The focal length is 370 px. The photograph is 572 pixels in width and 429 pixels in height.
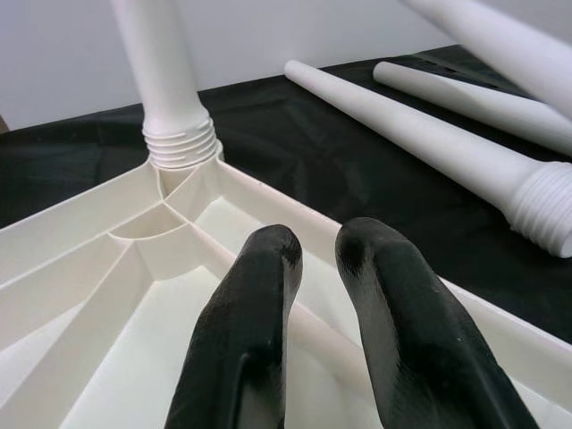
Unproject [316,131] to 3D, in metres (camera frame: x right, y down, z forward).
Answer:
(0.030, -0.088, 0.391)

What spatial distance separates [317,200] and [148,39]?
0.519ft

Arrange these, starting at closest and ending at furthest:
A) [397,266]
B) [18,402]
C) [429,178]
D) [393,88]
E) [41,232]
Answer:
[397,266]
[18,402]
[41,232]
[429,178]
[393,88]

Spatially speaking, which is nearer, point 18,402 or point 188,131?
point 18,402

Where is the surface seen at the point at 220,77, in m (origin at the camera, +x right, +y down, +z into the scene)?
(-0.090, -0.178, 0.473)

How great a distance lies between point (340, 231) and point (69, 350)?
0.139 metres

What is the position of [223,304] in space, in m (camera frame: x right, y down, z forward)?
(-0.012, 0.016, 0.065)

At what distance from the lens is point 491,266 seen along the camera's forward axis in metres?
0.223

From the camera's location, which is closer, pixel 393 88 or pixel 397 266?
pixel 397 266

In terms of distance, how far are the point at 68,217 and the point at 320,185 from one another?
7.21 inches

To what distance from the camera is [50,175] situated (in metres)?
0.342

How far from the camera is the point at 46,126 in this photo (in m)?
0.417

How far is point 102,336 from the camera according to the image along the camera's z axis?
0.574ft

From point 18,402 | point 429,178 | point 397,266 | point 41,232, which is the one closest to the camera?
point 397,266

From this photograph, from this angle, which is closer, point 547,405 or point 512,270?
point 547,405

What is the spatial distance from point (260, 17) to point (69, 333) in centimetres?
42.5

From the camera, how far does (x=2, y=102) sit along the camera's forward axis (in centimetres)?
39.6

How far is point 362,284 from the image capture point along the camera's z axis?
0.082m

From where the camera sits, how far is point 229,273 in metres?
0.076

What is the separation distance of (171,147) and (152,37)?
0.218 ft

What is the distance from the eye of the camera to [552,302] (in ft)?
0.653

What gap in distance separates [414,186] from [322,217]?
13.4cm

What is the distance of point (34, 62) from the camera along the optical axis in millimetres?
387
